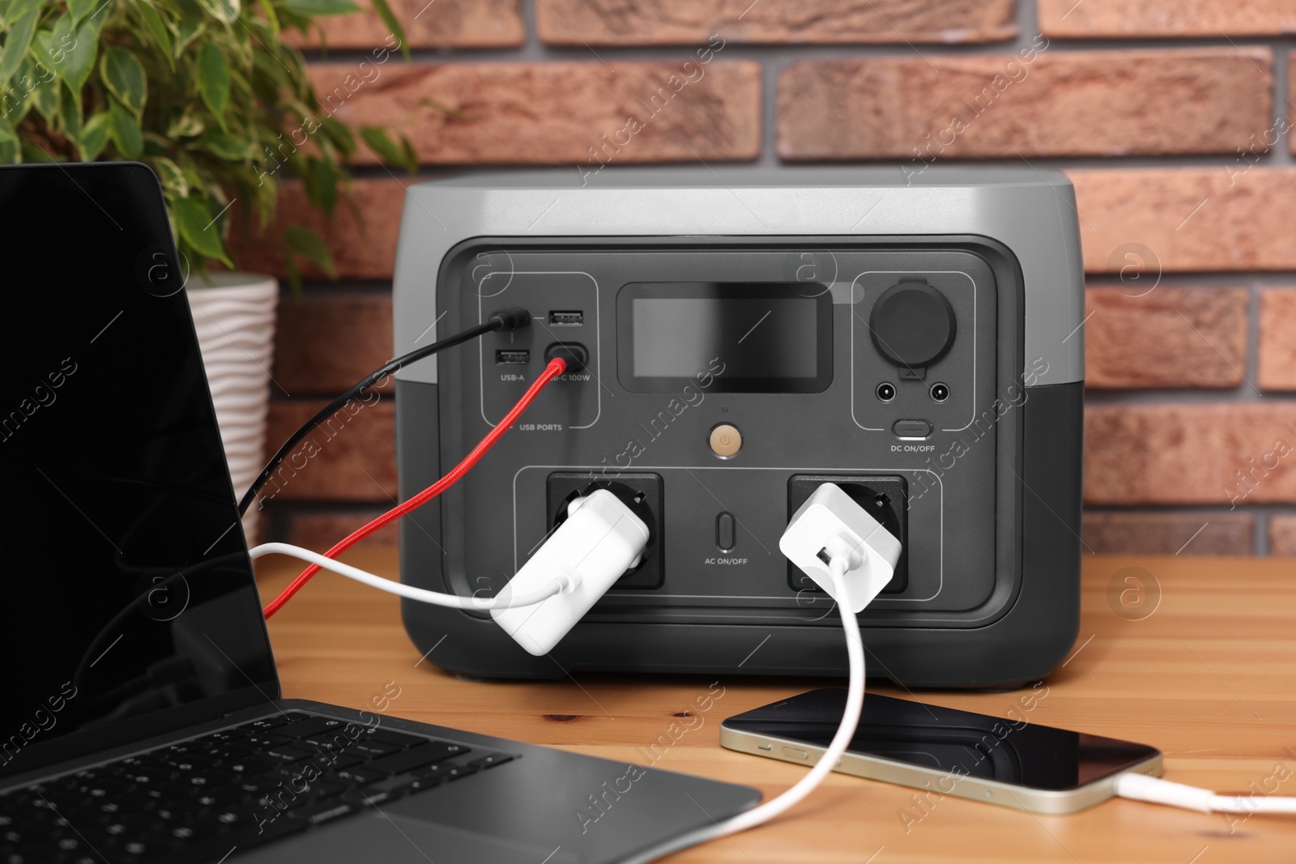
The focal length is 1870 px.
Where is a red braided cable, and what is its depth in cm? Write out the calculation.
Position in the image: (431, 490)
Opposite edges: (267, 615), (565, 371)
Size in pixels = √((565 - 267)² + (615 - 371)²) = 385 px
Actual size ≈ 14.0 cm
Distance = focal length · actual size / size in pixels = 1870 · 14.0 / 385 = 68.0 cm
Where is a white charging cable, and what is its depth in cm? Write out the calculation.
Position in the image: (421, 592)
Opposite edges: (248, 553), (574, 587)
Size in pixels = √((574 - 248)² + (587 - 553)²) = 328 px
Actual size ≈ 11.6 cm
Distance = focal length · actual size / size in pixels = 1870 · 11.6 / 328 = 66.1 cm
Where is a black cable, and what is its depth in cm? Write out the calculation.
Position in the image: (368, 381)
Opposite edges: (239, 503), (518, 308)
Size in pixels = √((518 - 239)² + (503 - 308)²) = 340 px
Actual size ≈ 12.5 cm
Distance = focal length · actual size / size in pixels = 1870 · 12.5 / 340 = 68.8 cm
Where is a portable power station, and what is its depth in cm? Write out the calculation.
Position in the image: (753, 410)
Opposite edges: (395, 385), (1080, 432)
Size in pixels = √((1080 - 395)² + (432 - 385)²) = 687 px
Actual size ≈ 25.0 cm
Distance = focal length · actual size / size in pixels = 1870 · 25.0 / 687 = 68.0 cm
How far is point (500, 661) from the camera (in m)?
0.69
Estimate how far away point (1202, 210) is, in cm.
88.8
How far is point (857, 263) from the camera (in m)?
0.67
